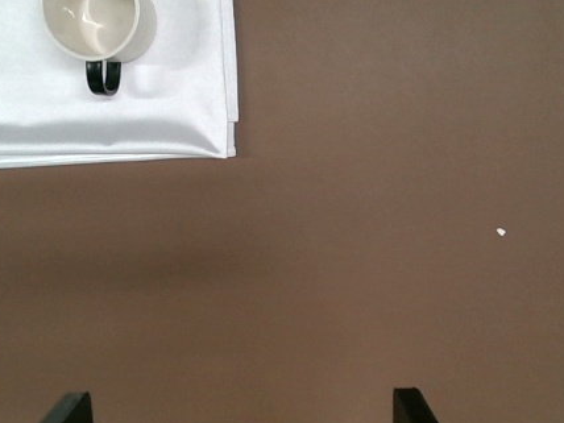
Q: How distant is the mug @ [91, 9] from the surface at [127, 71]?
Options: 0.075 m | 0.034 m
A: 0.075 m
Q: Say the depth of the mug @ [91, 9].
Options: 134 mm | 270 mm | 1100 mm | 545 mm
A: 545 mm
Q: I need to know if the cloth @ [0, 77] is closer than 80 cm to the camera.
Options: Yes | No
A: Yes
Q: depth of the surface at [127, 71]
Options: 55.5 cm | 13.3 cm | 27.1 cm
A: 55.5 cm
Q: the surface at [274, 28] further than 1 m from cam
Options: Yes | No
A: No
